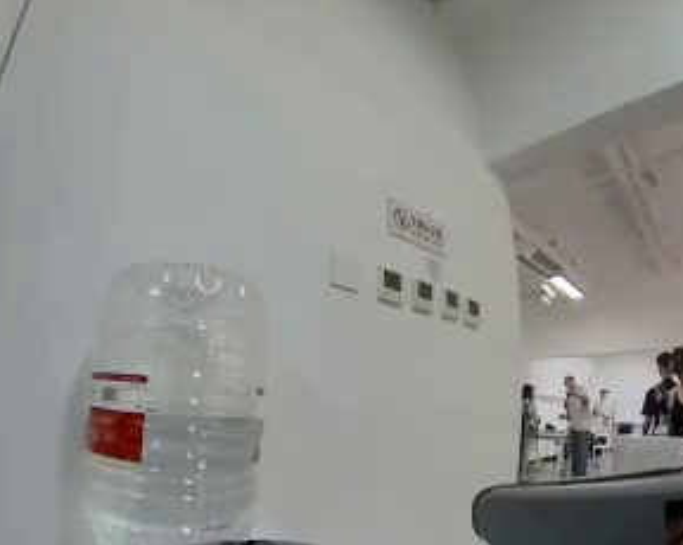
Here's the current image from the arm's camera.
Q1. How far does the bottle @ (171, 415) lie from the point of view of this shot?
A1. Maybe 35.2 cm.

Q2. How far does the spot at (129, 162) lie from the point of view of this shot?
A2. Maybe 62.9 cm.

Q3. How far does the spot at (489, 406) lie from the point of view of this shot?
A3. Maybe 125.7 cm.

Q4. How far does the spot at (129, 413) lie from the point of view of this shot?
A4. Maybe 33.2 cm.

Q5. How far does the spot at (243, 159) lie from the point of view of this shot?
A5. Maybe 80.9 cm.

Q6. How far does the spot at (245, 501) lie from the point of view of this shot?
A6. Maybe 40.5 cm.

